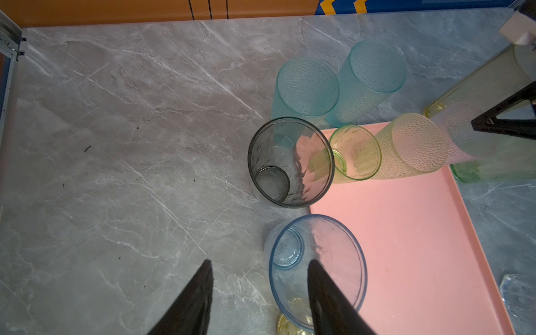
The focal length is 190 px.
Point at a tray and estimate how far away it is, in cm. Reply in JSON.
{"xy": [432, 291], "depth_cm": 29.0}
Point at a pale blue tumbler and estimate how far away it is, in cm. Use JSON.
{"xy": [371, 76], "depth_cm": 24.2}
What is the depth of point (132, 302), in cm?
25.0
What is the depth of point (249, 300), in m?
0.264
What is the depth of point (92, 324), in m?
0.240
